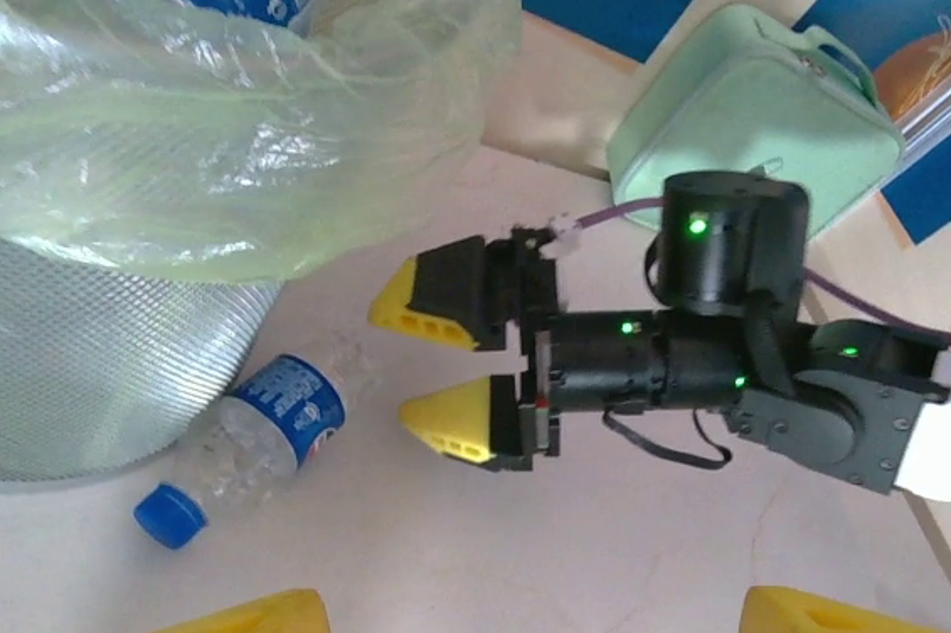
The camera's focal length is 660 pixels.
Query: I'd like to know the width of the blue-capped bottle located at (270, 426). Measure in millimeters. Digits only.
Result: 56
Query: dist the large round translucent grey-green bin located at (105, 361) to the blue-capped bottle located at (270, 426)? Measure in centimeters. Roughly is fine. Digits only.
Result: 10
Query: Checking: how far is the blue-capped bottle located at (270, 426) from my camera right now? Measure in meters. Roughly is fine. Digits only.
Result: 0.35
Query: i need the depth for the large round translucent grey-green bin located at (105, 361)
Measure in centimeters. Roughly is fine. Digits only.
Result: 25
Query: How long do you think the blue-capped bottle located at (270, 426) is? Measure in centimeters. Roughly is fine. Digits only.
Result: 15
